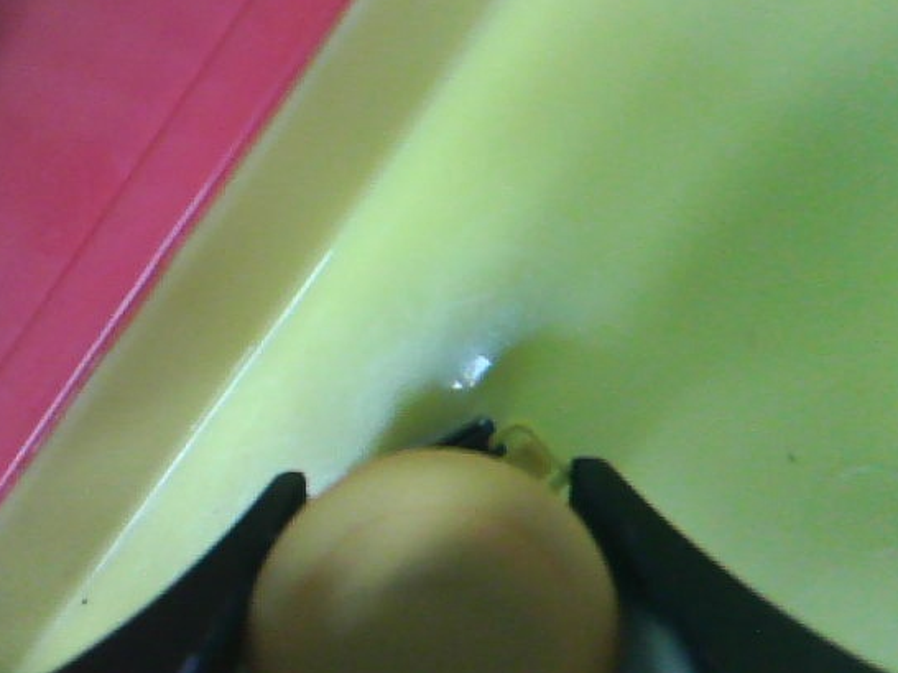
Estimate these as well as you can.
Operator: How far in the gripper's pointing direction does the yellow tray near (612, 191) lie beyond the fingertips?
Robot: 4.3 centimeters
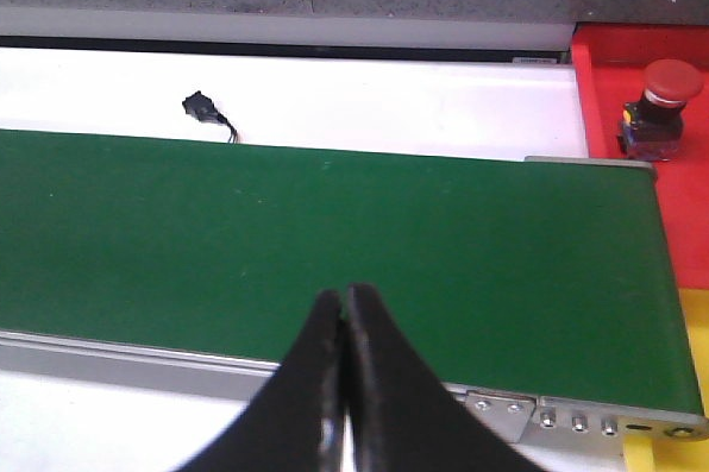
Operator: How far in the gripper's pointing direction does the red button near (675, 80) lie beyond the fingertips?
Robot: 28.5 centimeters
